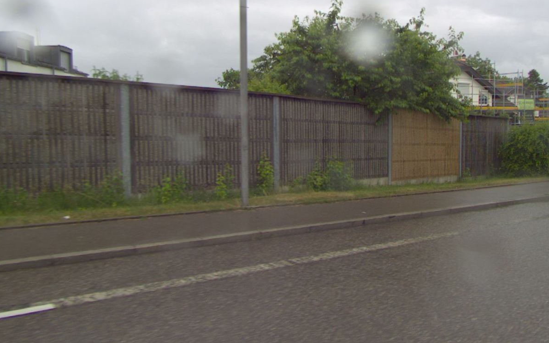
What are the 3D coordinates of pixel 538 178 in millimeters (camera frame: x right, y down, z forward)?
(9464, 229, 16645)

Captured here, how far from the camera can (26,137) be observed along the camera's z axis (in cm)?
801

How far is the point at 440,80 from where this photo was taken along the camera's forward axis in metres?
14.9

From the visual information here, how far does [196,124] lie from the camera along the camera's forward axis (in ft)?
32.3

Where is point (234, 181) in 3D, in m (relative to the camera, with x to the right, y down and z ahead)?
(-0.92, 0.22, 10.50)

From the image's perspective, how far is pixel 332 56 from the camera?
1268 cm

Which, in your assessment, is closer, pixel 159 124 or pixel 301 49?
pixel 159 124

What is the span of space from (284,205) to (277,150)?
90.9 inches

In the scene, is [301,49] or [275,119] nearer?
[275,119]

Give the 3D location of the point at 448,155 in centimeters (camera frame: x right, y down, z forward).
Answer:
(663, -60, 1752)

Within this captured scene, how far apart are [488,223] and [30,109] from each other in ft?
28.2

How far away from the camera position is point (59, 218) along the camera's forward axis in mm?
6953

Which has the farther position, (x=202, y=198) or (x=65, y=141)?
(x=202, y=198)

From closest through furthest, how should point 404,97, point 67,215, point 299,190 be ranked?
point 67,215 → point 299,190 → point 404,97

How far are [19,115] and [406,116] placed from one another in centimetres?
1156

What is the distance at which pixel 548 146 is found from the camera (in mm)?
18763

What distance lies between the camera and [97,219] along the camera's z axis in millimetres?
7194

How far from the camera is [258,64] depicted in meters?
16.4

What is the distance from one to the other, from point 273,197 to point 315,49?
5355 millimetres

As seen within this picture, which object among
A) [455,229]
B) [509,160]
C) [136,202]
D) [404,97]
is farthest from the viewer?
[509,160]

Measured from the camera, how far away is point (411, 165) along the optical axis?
1566 centimetres

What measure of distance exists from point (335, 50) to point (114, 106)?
22.4 feet

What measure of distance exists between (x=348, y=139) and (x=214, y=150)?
4.58 metres
